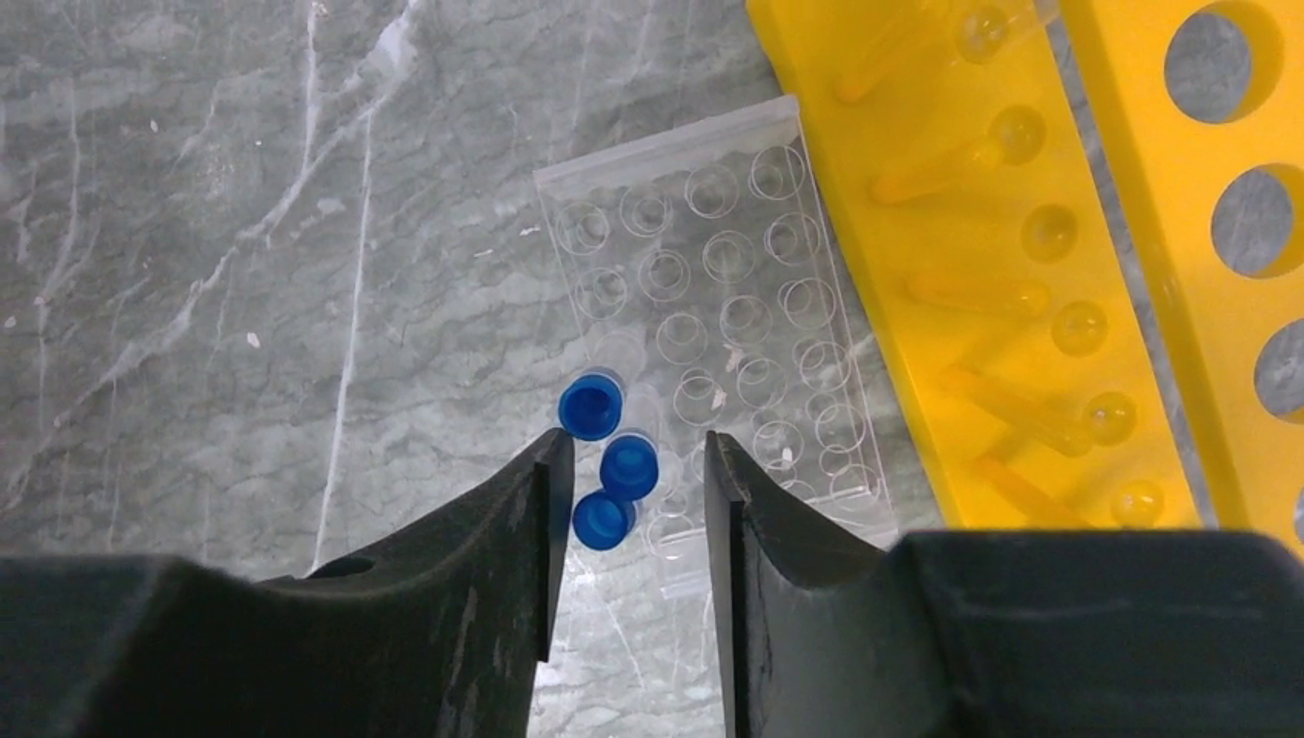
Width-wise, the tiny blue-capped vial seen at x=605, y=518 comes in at 1.3 cm.
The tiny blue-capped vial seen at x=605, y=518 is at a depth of 14.4 cm.
